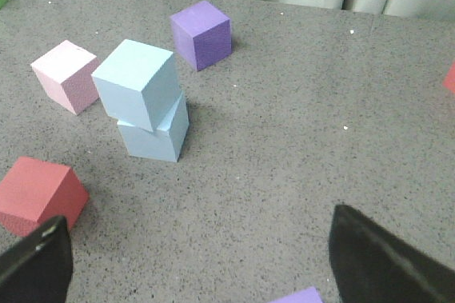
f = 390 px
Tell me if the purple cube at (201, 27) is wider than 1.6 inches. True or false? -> True
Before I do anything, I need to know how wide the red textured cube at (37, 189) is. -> Looks like 3.3 inches.
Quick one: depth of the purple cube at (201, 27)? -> 20.2 inches from the camera.
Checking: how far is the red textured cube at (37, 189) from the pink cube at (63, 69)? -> roughly 6.7 inches
